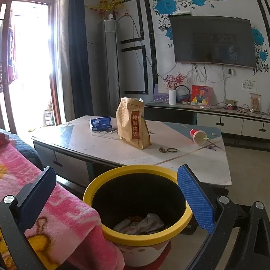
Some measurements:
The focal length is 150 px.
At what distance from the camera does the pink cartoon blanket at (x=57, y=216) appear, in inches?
It's about 8.5 in away.
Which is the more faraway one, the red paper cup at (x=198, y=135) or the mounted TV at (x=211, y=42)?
The mounted TV is farther.
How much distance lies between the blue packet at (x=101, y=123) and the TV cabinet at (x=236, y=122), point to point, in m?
Best guess: 1.564 m.
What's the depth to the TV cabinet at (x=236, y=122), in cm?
Depth: 134.3 cm.
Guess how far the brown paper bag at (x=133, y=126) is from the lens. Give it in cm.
73.8 cm from the camera.
